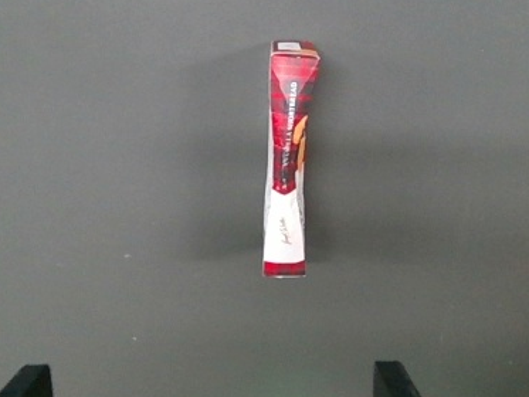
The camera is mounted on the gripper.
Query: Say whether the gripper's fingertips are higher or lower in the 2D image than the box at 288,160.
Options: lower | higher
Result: lower
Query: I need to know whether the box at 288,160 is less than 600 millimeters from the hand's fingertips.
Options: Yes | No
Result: Yes
